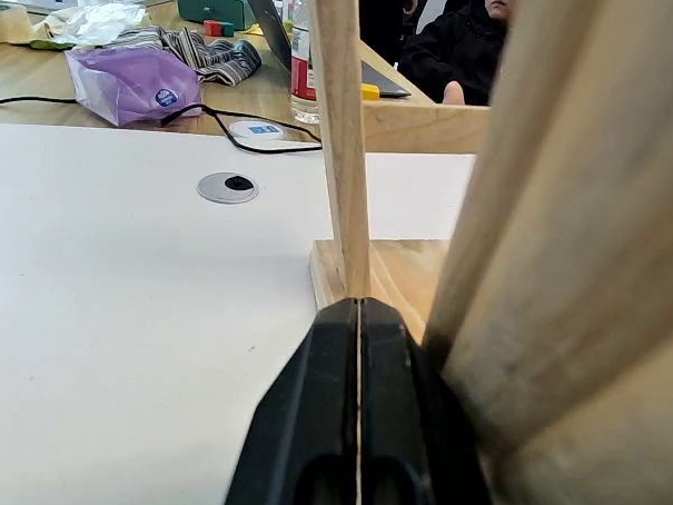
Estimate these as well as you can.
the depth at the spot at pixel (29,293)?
22.3 cm
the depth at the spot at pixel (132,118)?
46.5 cm
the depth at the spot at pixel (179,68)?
49.6 cm
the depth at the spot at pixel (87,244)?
26.7 cm
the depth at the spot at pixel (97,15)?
68.2 cm
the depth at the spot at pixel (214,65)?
68.5 cm
